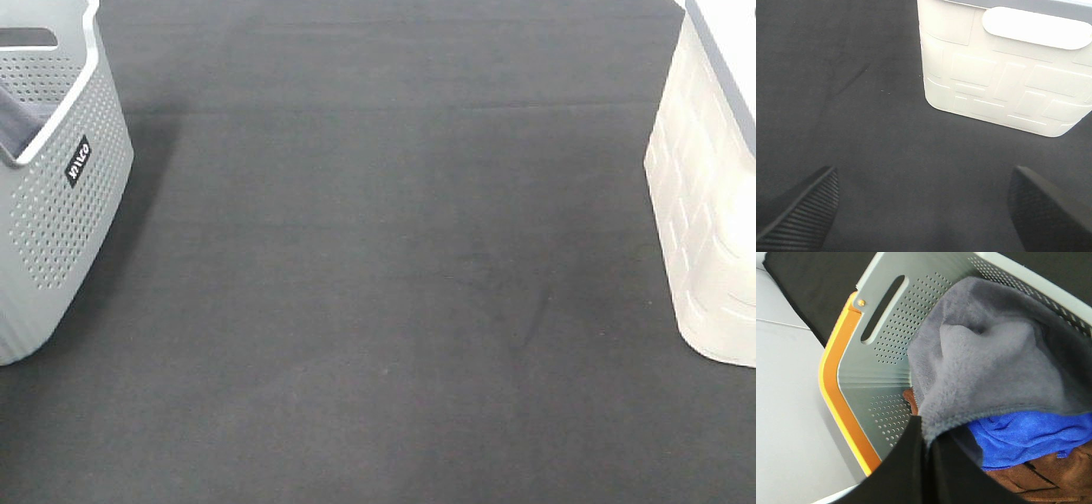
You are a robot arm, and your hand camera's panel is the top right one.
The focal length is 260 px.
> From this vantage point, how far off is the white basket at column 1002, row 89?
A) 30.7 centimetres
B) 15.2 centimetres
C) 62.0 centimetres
A
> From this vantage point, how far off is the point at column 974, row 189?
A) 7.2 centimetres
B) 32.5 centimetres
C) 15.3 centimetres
B
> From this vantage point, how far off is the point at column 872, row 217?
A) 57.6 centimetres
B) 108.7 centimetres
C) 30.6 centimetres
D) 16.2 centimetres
C
